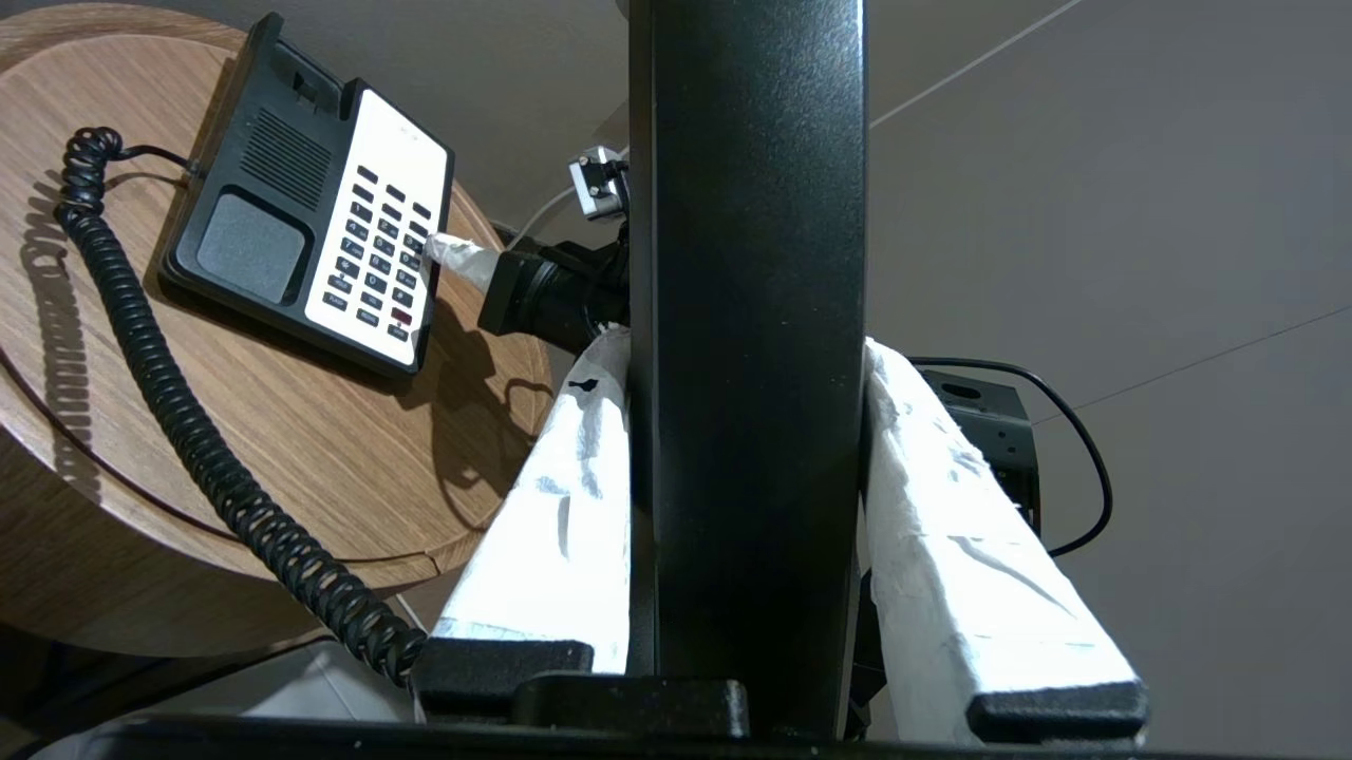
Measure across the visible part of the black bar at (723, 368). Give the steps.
Real size ~ 4.0 cm
Edge pixels: (632, 368), (861, 368)
Size in pixels = 861 - 632 = 229 px
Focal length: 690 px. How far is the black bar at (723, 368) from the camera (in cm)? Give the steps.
Depth = focal length * real size / size in pixels = 690 * 4.0 / 229 = 12.1 cm
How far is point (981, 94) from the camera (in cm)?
99.7
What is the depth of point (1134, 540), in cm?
86.9
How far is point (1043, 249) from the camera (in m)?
0.945
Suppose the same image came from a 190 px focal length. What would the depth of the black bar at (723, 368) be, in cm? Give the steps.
Depth = focal length * real size / size in pixels = 190 * 4.0 / 229 = 3.3 cm
